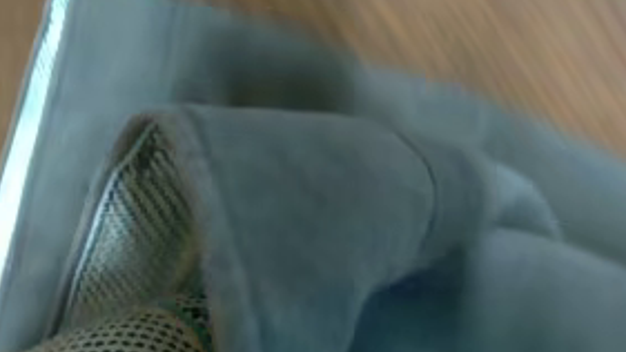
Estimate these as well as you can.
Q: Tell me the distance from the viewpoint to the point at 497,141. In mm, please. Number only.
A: 325
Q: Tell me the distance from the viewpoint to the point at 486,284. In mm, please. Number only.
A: 303
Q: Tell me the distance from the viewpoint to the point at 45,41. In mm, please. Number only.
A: 232
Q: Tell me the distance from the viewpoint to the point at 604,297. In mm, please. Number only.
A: 336
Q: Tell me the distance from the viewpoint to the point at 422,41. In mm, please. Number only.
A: 314
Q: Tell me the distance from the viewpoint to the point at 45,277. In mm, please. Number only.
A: 219
